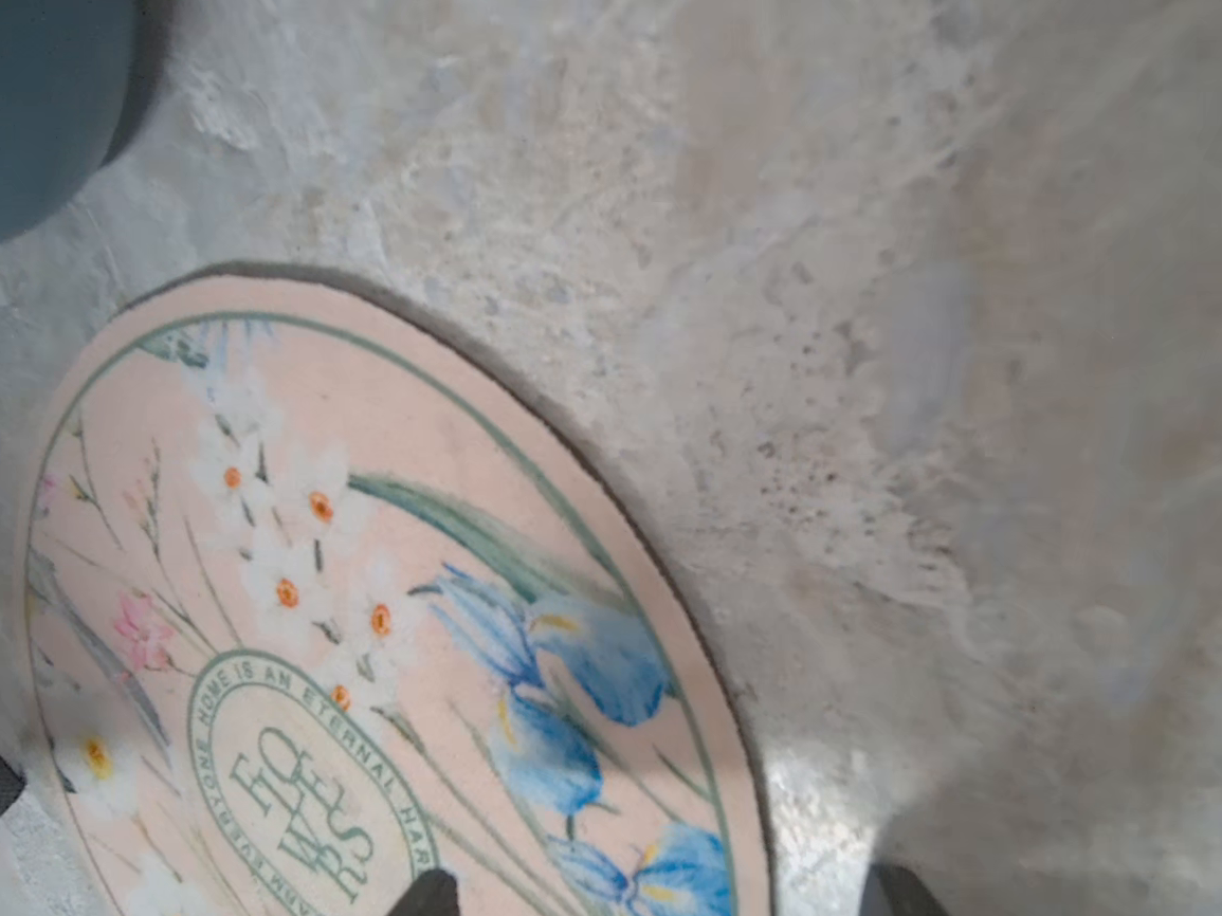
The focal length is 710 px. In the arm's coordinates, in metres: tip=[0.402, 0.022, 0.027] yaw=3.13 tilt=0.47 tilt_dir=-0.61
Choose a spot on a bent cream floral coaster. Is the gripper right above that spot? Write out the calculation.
Bent cream floral coaster: pixel (367, 656)
Going straight down, the gripper lands at: (697, 834)
Gap right in the image ≈ -0.062 m
Gap up in the image ≈ 0.015 m
Image right, in the arm's axes = (cos(yaw), sin(yaw)) = (cos(3.13), sin(3.13)) = (-1.000, 0.012)
Image up, in the arm's axes = (-sin(yaw), cos(yaw)) = (-0.012, -1.000)
Move = gap right × image right + gap up × image up = -0.062 × (-1.000, 0.012) + 0.015 × (-0.012, -1.000) = (0.062, -0.016) m
Goal = tip + move = (0.402, 0.022) + (0.062, -0.016) = (0.464, 0.006) m
Length of the move = √(0.062² + (-0.016)²) = 0.064 m
Lined up (within 0.02 m)? 0.064 ≥ 0.02, so no
